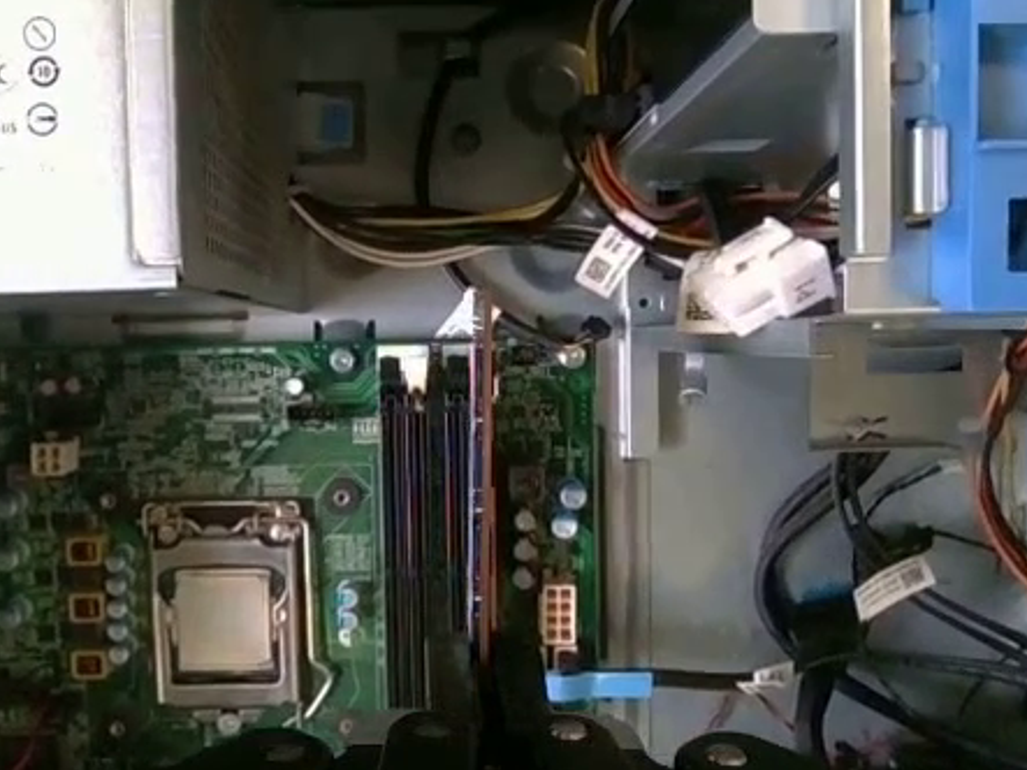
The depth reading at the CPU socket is 291 mm.
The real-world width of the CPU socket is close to 47 mm.
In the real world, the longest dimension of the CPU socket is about 67 mm.
